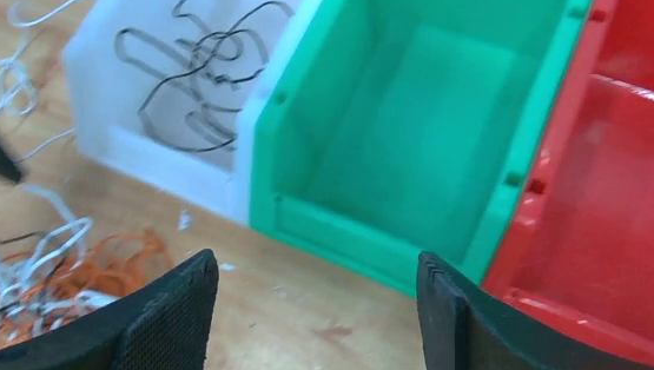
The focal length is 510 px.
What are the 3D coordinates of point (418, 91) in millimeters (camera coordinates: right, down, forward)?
(58, -58, 317)

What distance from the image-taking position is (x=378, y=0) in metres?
0.304

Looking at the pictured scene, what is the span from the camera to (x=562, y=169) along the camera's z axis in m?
0.285

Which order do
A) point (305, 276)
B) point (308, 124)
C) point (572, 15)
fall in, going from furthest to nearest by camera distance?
point (305, 276)
point (308, 124)
point (572, 15)

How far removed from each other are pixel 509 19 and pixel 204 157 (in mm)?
201

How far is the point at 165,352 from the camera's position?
10.4 cm

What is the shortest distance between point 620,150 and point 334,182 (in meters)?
0.165

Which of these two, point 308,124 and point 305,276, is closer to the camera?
point 308,124

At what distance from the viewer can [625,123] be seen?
28.8 cm

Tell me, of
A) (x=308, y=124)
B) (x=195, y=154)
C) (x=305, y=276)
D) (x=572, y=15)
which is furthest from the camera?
(x=195, y=154)

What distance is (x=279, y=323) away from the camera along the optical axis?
285 mm

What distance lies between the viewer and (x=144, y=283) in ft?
0.993

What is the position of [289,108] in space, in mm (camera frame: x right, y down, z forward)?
(-18, -36, 242)

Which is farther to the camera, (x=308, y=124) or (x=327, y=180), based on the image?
(x=327, y=180)

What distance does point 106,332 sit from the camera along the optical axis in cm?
8.5

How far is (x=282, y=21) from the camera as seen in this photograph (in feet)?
1.147

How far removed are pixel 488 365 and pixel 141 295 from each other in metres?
0.070

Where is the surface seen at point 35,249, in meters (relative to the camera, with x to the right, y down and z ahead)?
(-0.173, 0.038, 0.303)

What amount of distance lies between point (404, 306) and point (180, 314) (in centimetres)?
18.3

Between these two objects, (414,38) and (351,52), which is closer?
(351,52)

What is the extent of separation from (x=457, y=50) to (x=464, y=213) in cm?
10.8

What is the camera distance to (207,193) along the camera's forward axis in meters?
0.279

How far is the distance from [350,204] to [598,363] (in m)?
0.234
